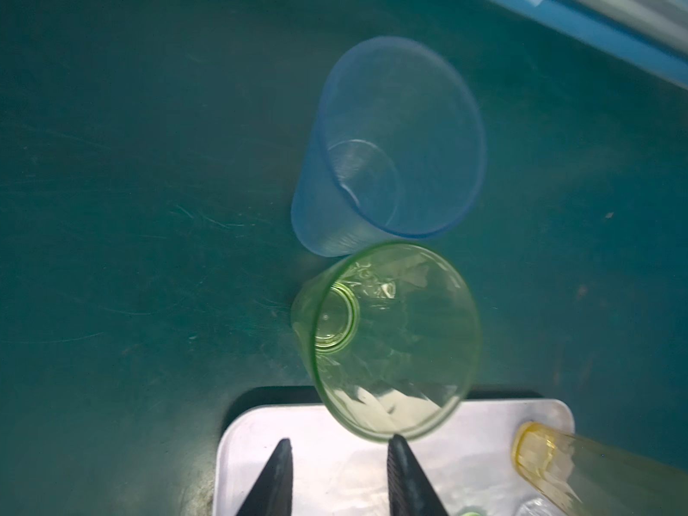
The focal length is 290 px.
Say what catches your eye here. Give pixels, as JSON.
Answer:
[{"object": "pale blue glass", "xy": [393, 139]}, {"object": "tall green glass", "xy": [388, 340]}]

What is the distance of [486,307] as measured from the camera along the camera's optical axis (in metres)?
0.307

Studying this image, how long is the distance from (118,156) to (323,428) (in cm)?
25.4

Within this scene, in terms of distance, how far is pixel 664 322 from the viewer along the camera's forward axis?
39.9 centimetres

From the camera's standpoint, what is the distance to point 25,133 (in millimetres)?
199

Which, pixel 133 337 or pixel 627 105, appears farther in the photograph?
pixel 627 105

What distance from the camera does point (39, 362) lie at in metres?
0.187

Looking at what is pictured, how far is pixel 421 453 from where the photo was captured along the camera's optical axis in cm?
26.7

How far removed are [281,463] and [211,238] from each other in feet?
0.618

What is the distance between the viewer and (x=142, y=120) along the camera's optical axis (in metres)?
0.222

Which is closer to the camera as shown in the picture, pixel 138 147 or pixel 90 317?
pixel 90 317

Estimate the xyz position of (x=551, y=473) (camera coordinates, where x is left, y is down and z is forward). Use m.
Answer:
(-0.202, 0.196, 0.268)

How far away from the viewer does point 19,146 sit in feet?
0.646

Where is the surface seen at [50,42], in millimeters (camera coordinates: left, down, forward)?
(202, -138, 209)

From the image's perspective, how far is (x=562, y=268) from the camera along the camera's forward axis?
34.7cm

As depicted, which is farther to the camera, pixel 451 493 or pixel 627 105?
pixel 627 105

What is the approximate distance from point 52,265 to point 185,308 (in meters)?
0.088

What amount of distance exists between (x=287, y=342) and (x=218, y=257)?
8.5 cm
